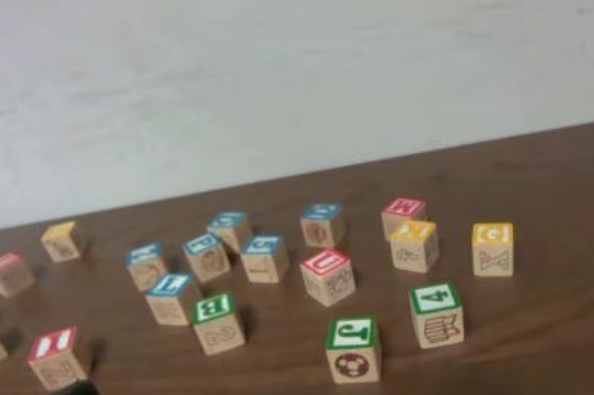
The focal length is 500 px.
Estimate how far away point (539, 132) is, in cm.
61.0
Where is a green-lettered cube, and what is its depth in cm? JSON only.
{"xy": [354, 351], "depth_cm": 30.7}
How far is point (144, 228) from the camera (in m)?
0.57
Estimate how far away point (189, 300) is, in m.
0.40
